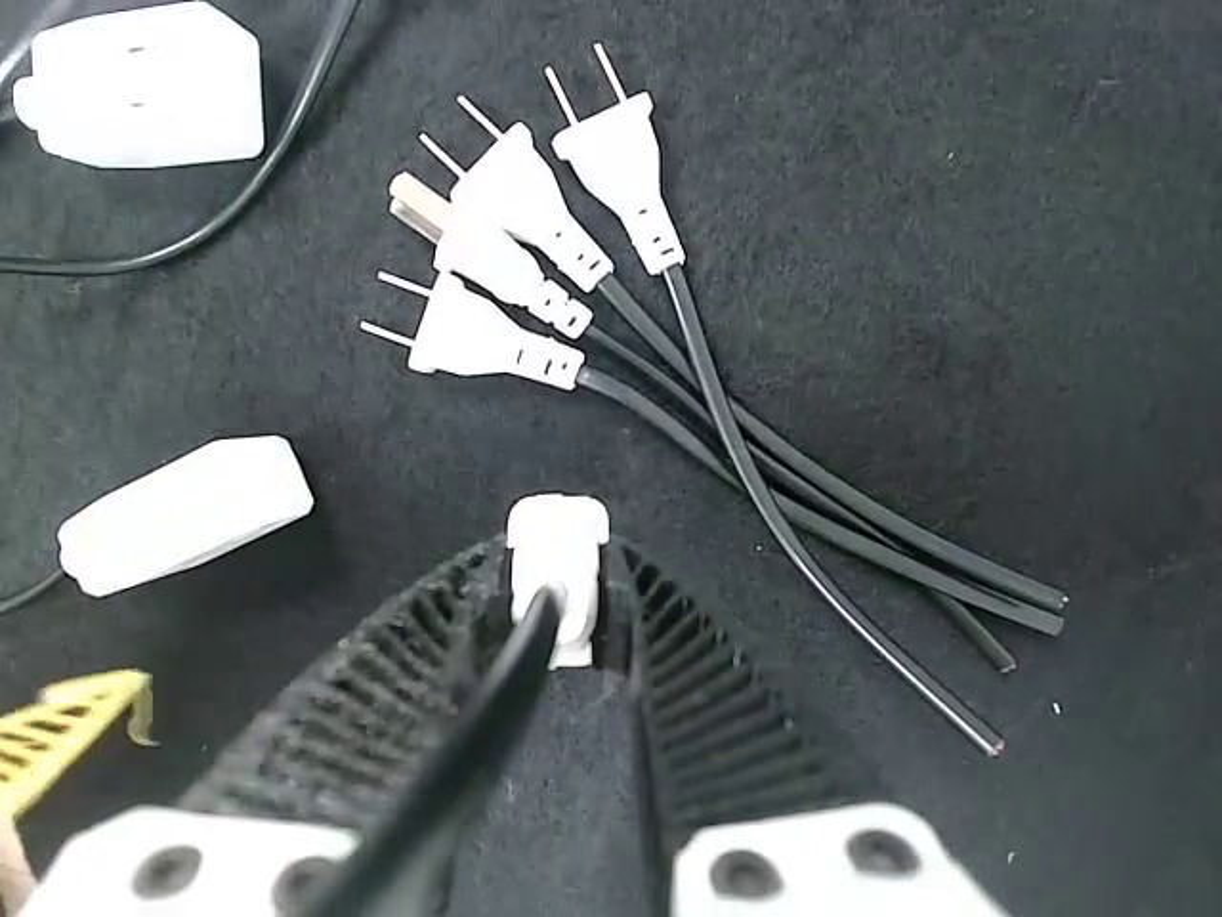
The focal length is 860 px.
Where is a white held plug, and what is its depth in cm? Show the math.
Pixel: (558, 541)
Endpoints: (510, 577), (597, 583)
Size in pixels = √((597 - 510)² + (583 - 577)²) = 87 px
Actual size ≈ 1.3 cm
Depth = focal length · actual size / size in pixels = 860 · 1.3 / 87 = 12.9 cm
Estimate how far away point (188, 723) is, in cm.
21.3
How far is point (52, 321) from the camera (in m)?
0.210
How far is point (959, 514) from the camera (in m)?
0.202
